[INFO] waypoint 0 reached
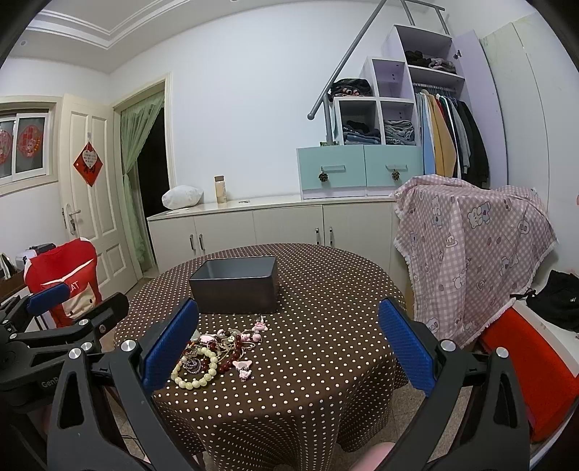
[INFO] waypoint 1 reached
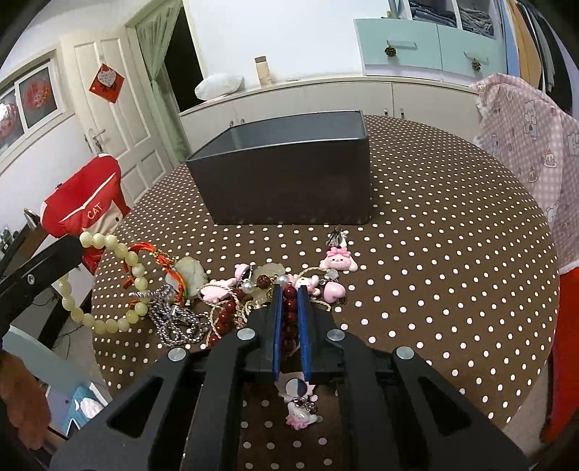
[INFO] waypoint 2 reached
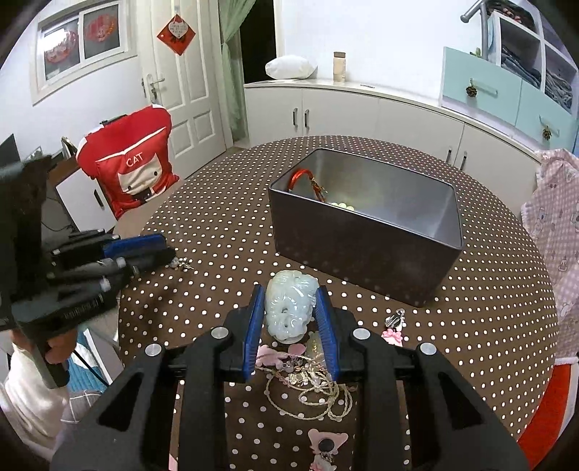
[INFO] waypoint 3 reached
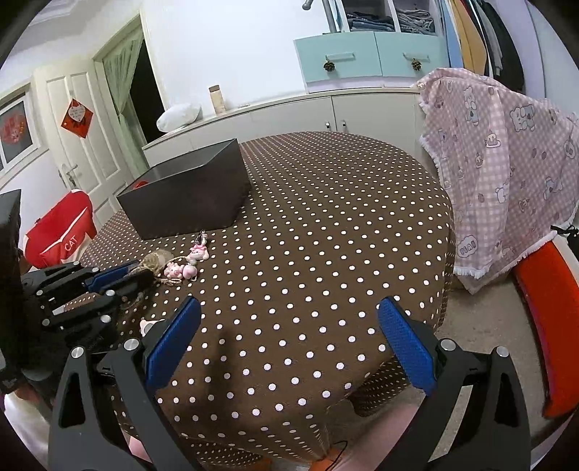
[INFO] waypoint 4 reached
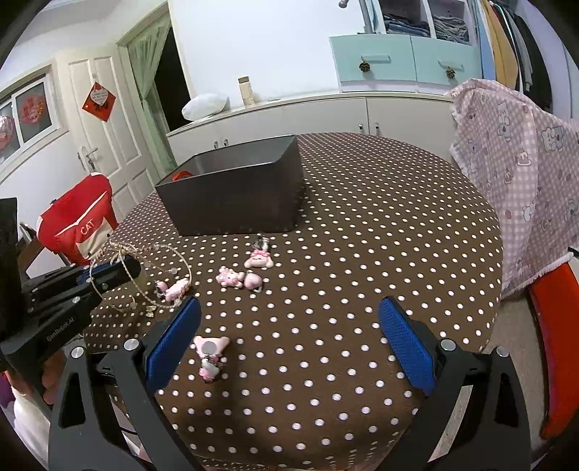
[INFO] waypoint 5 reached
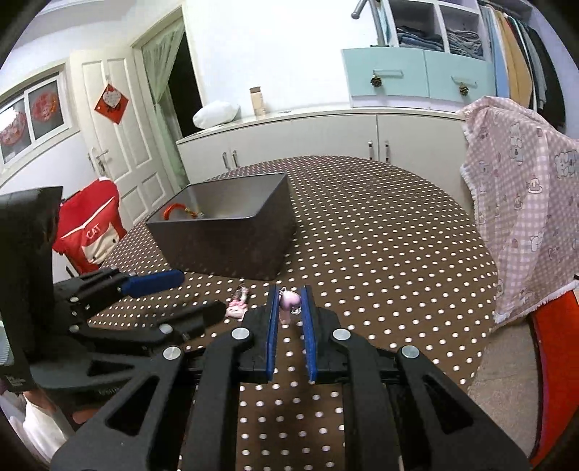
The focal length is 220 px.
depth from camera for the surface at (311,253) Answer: 0.22 m from the camera.
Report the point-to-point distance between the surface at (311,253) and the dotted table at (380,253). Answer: Close to 0.07 m.
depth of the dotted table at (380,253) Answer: Around 0.20 m.
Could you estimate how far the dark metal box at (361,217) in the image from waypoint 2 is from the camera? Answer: Around 0.13 m.
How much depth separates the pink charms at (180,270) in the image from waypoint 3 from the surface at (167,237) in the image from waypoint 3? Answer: 0.06 m.
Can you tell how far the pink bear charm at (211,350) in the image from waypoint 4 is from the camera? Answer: Maybe 0.12 m.
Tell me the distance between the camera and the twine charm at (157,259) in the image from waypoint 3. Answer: The twine charm at (157,259) in the image from waypoint 3 sits about 0.18 m away.
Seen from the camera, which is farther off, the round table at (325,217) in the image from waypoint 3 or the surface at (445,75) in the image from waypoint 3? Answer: The surface at (445,75) in the image from waypoint 3 is farther.
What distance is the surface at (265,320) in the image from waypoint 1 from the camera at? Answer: 0.09 m from the camera.
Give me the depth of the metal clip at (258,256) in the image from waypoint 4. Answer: Looks like 0.18 m.
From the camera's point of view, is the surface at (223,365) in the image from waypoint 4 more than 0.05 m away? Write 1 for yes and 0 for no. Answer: 1
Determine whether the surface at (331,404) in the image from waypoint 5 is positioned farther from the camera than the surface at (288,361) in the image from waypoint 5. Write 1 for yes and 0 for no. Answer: 0
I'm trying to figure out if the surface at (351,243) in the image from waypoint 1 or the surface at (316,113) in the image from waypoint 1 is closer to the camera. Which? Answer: The surface at (351,243) in the image from waypoint 1 is closer.
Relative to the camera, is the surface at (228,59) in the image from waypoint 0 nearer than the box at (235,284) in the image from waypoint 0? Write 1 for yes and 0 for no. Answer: 0
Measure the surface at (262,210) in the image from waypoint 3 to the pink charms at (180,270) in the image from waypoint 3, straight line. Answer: Around 0.10 m, point to point.
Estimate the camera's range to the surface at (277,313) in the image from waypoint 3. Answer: 0.13 m, roughly.
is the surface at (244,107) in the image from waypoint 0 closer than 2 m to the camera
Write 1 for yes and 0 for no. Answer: 1
